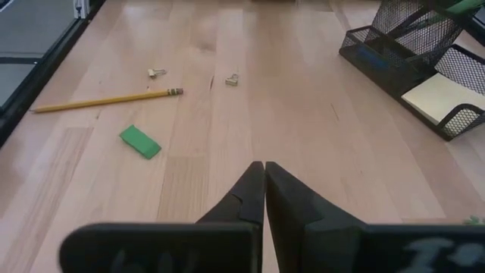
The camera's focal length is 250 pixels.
A stop to keep the green block at (133, 136) from being dragged toward the gripper should go on which side of the green block at (133, 136), right or left, in the camera's view? -> right
Gust hitting the green block at (133, 136) on its centre-facing side: would it move left or right in the photo? -> left
